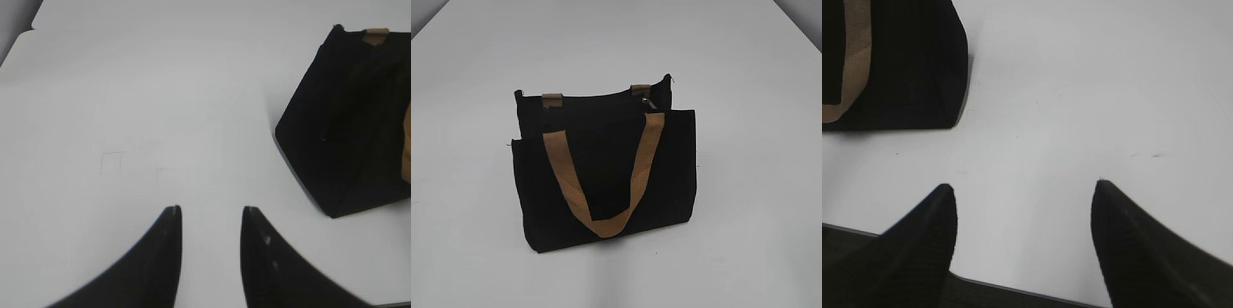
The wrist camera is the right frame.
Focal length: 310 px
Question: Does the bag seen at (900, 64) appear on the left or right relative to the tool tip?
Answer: Left

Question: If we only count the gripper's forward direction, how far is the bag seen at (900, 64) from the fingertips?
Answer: About 25.5 cm

